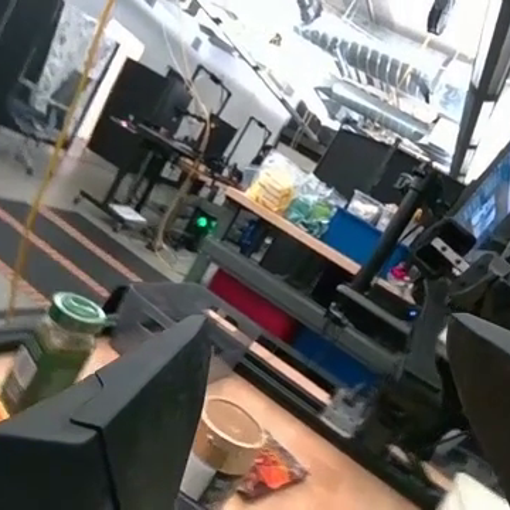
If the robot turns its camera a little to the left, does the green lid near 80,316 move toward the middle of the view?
yes
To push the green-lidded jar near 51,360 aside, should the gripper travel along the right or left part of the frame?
left
